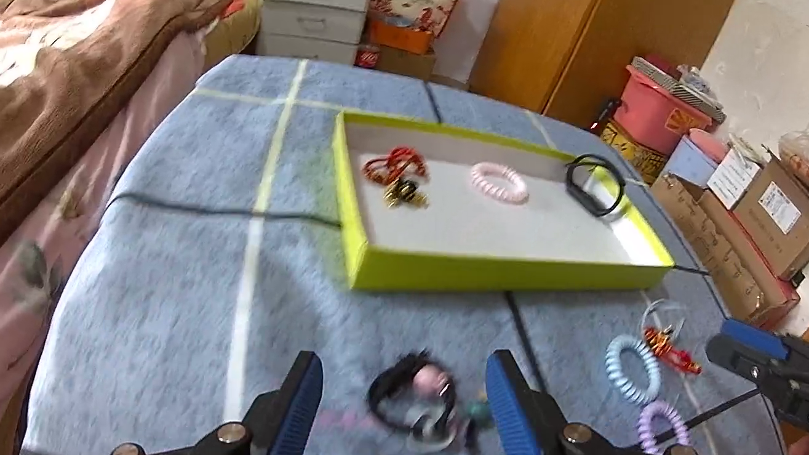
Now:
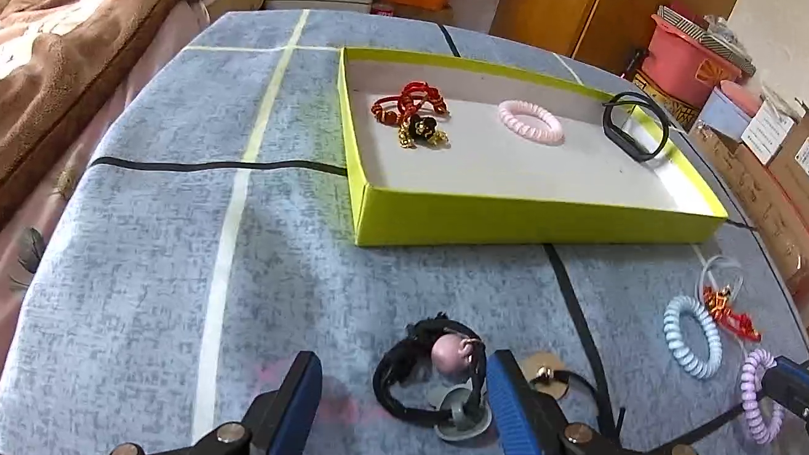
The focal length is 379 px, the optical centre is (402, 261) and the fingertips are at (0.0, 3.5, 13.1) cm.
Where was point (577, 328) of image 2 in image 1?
[529, 360]
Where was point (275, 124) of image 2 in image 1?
[280, 179]
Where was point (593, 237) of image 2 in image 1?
[548, 285]
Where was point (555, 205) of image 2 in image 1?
[515, 260]
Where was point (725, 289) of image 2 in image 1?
[667, 329]
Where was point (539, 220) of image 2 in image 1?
[501, 272]
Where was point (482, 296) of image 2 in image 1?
[451, 333]
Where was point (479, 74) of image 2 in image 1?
[457, 138]
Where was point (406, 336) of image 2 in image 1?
[394, 364]
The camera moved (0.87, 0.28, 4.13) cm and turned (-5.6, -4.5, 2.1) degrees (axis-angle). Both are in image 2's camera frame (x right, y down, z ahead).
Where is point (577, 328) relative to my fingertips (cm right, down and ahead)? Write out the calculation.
Same point in image 1: (529, 360)
Lens distortion: too large to triangulate
Estimated depth ≈ 15.9 cm
Right of the camera ≈ 8.1 cm
Down from the camera ≈ 3.1 cm
Offset = (right, down, depth) - fingertips = (8.1, 3.1, 15.9) - (0.0, 3.5, 13.1) = (8.1, -0.4, 2.8) cm
Would the fingertips close on that exact spot? no
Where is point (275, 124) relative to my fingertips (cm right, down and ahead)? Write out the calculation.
Same point in image 1: (280, 179)
Lens distortion: too large to triangulate
Estimated depth ≈ 20.6 cm
Right of the camera ≈ -7.5 cm
Down from the camera ≈ -8.1 cm
Offset = (right, down, depth) - fingertips = (-7.5, -8.1, 20.6) - (0.0, 3.5, 13.1) = (-7.5, -11.6, 7.5) cm
Would the fingertips close on that exact spot? no
